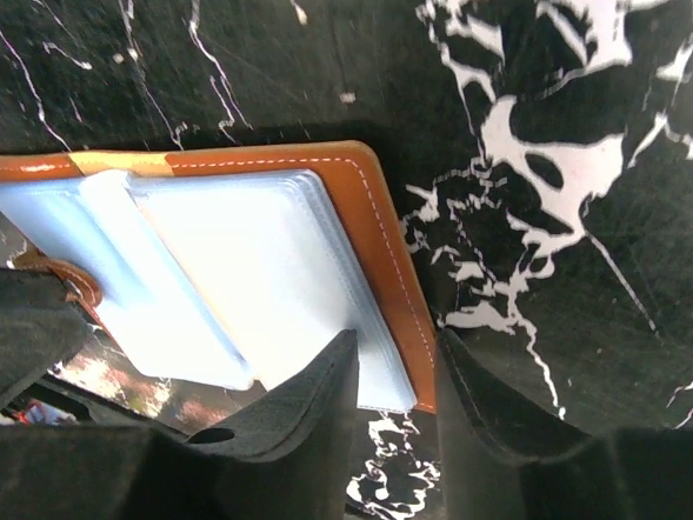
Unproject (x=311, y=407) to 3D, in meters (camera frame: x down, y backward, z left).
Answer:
(0.025, -0.087, 0.006)

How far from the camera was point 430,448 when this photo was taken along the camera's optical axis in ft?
0.653

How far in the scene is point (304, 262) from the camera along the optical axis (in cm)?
13.7

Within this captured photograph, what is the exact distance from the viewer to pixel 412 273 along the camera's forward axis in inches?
5.12

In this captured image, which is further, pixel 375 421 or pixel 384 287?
pixel 375 421

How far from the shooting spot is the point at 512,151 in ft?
0.324

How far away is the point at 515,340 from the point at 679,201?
5.8 cm

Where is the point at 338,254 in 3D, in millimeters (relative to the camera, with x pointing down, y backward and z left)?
(-1, -130, 2)

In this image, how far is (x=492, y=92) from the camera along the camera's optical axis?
9.3cm

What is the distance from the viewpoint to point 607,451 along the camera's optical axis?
1.22 inches

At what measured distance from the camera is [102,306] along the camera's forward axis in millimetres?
209

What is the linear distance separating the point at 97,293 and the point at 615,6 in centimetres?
19.0

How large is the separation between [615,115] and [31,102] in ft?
0.502

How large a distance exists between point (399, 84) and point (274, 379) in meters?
0.124

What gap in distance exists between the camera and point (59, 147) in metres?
0.164

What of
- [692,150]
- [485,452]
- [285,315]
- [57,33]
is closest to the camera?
[485,452]

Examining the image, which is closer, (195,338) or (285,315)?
(285,315)

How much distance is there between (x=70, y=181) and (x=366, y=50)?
109 millimetres

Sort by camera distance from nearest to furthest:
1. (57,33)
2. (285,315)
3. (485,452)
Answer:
(485,452), (57,33), (285,315)

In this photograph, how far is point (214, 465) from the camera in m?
0.043

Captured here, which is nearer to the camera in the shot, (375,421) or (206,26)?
(206,26)

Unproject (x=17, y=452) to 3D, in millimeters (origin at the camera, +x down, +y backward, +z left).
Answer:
(12, -35, 21)

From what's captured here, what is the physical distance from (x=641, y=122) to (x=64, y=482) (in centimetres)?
9.4
